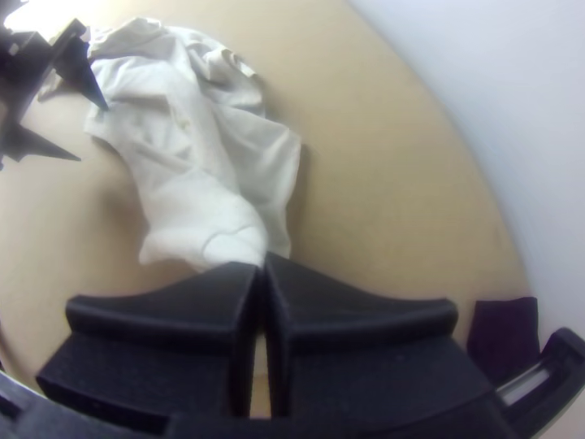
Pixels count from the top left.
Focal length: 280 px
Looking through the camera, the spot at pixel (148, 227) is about 258 millimetres away.
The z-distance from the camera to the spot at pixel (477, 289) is 347 millimetres.
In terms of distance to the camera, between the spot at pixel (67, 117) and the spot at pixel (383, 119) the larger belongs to the spot at pixel (383, 119).
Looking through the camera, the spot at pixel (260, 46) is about 338 millimetres away.
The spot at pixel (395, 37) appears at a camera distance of 471 millimetres.
